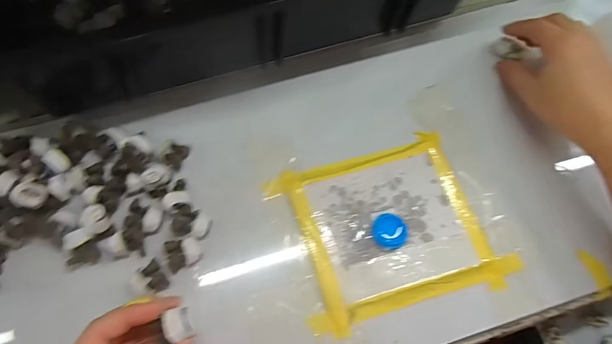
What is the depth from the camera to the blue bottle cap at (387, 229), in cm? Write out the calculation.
Opposite edges: (389, 212), (389, 250)
Actual size across the line of sight ≈ 3.2 cm
Size in the image = 250 − 212 = 38 px
Focal length ≈ 390 px
Depth = focal length × actual size ÷ size in the image = 390 × 3.2 ÷ 38 = 32.8 cm
